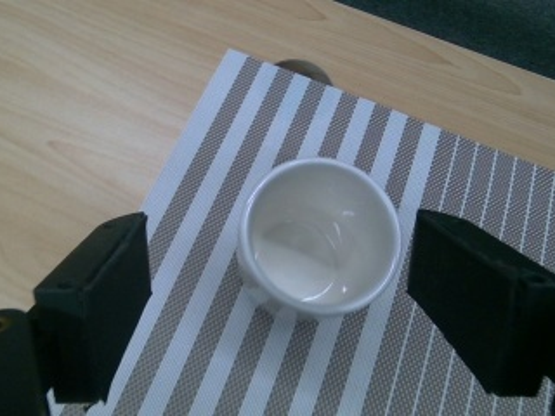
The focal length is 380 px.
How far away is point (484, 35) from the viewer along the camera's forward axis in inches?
47.08

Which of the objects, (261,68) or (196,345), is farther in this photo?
(261,68)

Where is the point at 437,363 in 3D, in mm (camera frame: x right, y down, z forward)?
(84, 82, 204)

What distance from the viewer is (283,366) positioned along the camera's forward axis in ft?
0.637

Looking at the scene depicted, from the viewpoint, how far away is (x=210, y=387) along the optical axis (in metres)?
0.187

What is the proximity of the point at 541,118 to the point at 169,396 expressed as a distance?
0.941 ft

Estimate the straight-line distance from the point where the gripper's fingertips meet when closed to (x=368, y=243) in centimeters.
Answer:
7.0

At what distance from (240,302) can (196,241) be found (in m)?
0.041

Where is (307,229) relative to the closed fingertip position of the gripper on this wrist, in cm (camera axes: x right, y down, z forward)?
(1.6, 0.5, 9.6)

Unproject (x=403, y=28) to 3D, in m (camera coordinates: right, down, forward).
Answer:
(0.089, -0.128, 0.274)

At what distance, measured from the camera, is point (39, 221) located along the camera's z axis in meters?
0.201

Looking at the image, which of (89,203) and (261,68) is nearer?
(89,203)

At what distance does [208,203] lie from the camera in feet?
0.711

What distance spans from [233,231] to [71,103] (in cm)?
13.1

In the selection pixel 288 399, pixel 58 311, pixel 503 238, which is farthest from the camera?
pixel 503 238

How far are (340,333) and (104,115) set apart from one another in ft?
0.621

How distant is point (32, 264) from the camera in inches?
7.62

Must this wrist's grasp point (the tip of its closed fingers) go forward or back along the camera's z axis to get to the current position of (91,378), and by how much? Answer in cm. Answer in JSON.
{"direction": "back", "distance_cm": 4.8}

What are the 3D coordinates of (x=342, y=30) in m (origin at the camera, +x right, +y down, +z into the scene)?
(0.045, -0.125, 0.269)

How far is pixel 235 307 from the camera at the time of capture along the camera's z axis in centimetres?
20.0

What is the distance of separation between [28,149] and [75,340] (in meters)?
0.197

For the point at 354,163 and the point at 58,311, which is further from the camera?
the point at 354,163

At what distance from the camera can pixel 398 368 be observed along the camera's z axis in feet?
0.659

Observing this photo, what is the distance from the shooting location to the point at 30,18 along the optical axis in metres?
0.243

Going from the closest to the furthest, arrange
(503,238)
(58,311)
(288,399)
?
(58,311)
(288,399)
(503,238)

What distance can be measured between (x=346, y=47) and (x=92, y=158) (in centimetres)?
18.3

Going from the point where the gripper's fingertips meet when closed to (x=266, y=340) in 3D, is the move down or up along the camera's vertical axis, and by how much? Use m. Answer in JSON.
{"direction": "down", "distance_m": 0.063}
